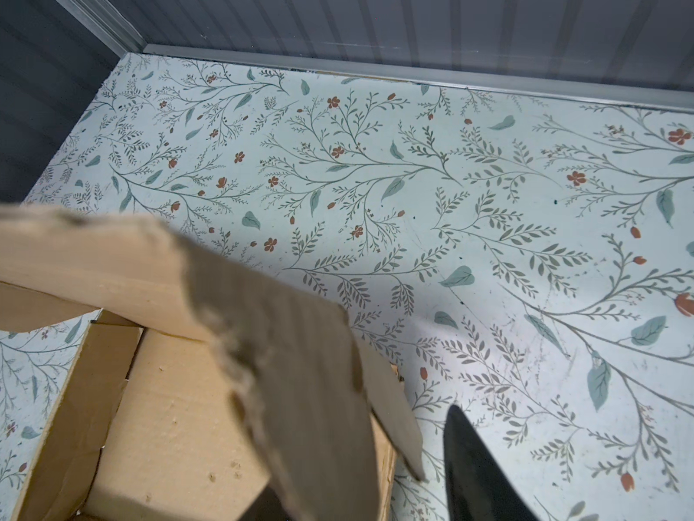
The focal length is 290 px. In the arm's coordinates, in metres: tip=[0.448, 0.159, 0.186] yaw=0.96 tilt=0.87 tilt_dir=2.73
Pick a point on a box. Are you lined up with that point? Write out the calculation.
Box: at (170, 435)
Where the gripper would land if it went straight down: (431, 394)
Offset right in the picture ~ -0.244 m
Offset up in the picture ~ -0.034 m
Picture right, in the arm's axes = (cos(yaw), sin(yaw)) = (cos(0.96), sin(0.96)) = (0.574, 0.819)
Picture up, in the arm's axes = (-sin(yaw), cos(yaw)) = (-0.819, 0.574)
Move = offset right * picture right + offset up * picture up = -0.244 * (0.574, 0.819) + (-0.034) * (-0.819, 0.574) = (-0.112, -0.219) m
Goal = tip + move = (0.448, 0.159) + (-0.112, -0.219) = (0.336, -0.060) m
Length of the move = sqrt((-0.112)**2 + (-0.219)**2) = 0.246 m
Lined up (within 0.02 m)? 0.246 >= 0.02, so no
